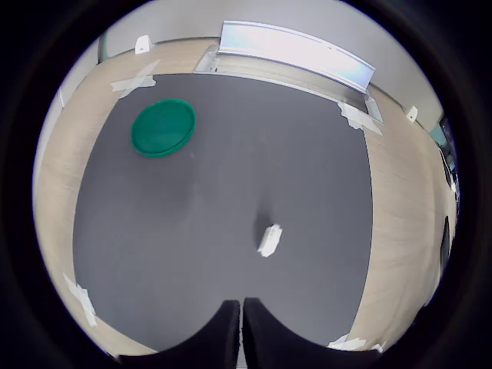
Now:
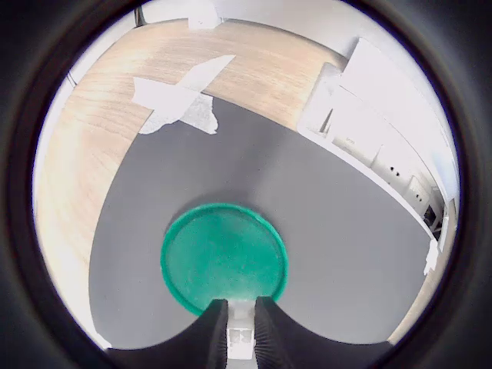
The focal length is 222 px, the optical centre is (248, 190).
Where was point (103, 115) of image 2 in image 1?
[95, 103]
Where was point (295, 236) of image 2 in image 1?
[198, 104]
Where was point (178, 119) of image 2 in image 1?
[138, 87]
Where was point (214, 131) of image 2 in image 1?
[155, 84]
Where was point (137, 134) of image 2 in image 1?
[119, 99]
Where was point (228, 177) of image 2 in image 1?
[163, 95]
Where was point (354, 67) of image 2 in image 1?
[226, 39]
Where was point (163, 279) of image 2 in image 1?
[132, 147]
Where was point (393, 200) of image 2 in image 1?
[264, 81]
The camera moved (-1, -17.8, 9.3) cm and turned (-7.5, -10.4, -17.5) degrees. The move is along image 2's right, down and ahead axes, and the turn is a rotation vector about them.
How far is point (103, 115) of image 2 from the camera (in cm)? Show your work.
Match in image 1: (95, 103)
Lens distortion: too large to triangulate
Depth by eye ≈ 15.9 cm
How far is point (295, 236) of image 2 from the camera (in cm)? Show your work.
Match in image 1: (198, 104)
Lens distortion: too large to triangulate
Depth by eye ≈ 14.2 cm
